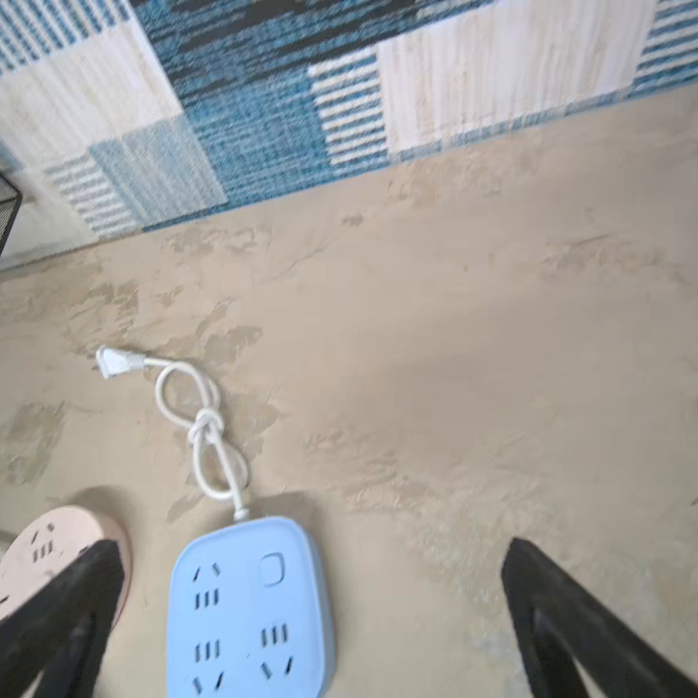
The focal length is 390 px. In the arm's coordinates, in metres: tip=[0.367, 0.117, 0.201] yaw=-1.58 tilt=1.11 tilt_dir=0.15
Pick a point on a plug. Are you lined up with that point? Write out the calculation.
Plug: pixel (116, 362)
Spot straight below the gripper: (397, 613)
Error right in the picture ≈ -0.244 m
Error up in the picture ≈ 0.196 m
Picture right, in the arm's axes = (cos(yaw), sin(yaw)) = (cos(-1.58), sin(-1.58)) = (-0.009, -1.000)
Picture up, in the arm's axes = (-sin(yaw), cos(yaw)) = (1.000, -0.009)
Move = error right * picture right + error up * picture up = -0.244 * (-0.009, -1.000) + 0.196 * (1.000, -0.009) = (0.198, 0.242) m
Goal = tip + move = (0.367, 0.117) + (0.198, 0.242) = (0.565, 0.359) m
Length of the move = sqrt(0.198^2 + 0.242^2) = 0.313 m
Lined up (within 0.02 m)? 0.313 >= 0.02, so no
